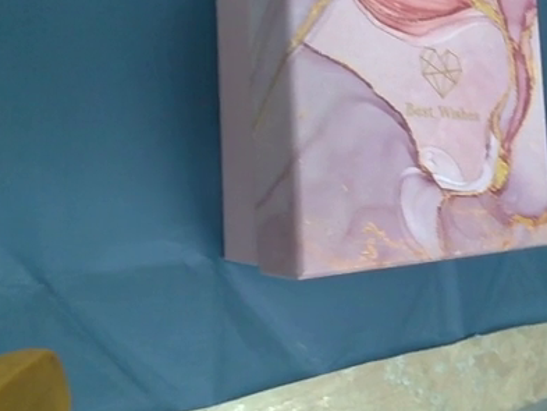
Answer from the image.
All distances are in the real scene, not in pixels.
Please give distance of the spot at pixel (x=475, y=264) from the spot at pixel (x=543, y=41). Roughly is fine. about 0.18 metres
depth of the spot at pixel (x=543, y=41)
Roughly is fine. about 0.38 metres
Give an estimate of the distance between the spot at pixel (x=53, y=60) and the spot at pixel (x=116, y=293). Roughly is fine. about 0.10 metres
